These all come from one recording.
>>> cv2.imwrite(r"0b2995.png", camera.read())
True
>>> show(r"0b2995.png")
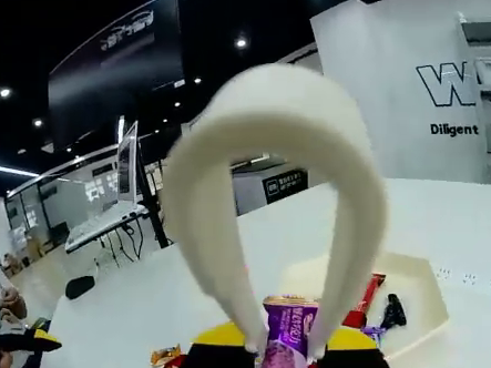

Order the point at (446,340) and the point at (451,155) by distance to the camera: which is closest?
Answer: The point at (446,340) is closest.
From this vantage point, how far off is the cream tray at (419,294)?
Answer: It's 19.1cm away.
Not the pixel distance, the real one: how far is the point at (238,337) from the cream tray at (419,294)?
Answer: ~23.9cm
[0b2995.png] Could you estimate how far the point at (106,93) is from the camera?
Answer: The depth is 59.8cm.
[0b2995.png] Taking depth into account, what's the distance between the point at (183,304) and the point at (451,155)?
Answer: approx 249.1cm
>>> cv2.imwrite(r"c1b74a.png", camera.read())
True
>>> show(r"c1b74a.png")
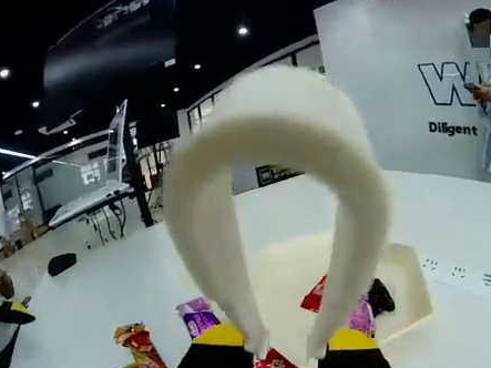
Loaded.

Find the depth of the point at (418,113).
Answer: It's 180.0cm away.
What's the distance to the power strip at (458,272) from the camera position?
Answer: It's about 17.5cm away.
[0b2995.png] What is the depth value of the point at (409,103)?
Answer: Somewhere near 186.7cm.
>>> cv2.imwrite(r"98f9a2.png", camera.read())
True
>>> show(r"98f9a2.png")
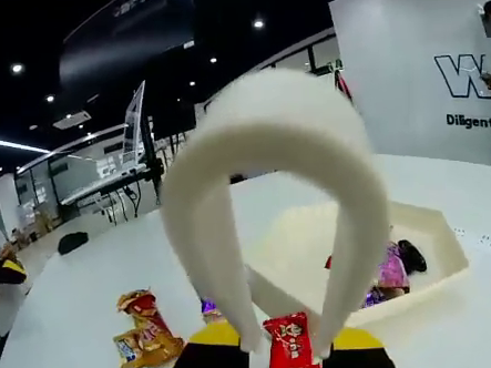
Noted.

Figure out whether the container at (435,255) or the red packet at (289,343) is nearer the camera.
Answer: Going with the red packet.
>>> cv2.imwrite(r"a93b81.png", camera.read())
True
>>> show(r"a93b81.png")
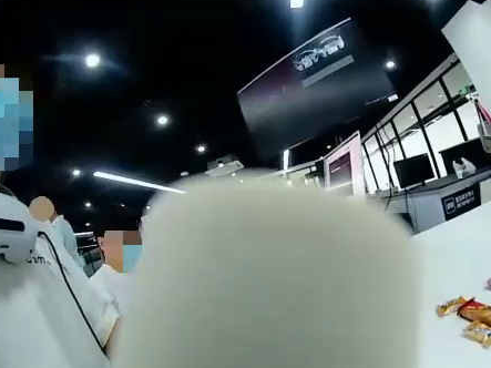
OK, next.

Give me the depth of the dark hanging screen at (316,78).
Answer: The depth is 73.1cm.
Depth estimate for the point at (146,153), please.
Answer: 395.0cm or so.
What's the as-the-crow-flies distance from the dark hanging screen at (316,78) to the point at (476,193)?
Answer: Straight line: 200.7cm.
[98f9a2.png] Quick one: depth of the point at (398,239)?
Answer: That's 20.5cm.
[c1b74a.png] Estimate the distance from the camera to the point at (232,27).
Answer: Its depth is about 287.6cm.
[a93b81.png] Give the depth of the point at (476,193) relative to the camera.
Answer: Maybe 136.9cm.
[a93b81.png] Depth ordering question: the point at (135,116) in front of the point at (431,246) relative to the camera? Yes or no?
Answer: no
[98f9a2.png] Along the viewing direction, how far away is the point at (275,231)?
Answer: I'd estimate 24.3cm.
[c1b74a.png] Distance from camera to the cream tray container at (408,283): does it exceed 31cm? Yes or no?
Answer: no
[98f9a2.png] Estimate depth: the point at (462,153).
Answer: The depth is 151.1cm.
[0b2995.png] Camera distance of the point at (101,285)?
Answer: Close to 45.7cm.
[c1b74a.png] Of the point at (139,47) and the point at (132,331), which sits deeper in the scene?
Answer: The point at (139,47).
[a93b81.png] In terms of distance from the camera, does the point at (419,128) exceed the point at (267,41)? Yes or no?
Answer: yes
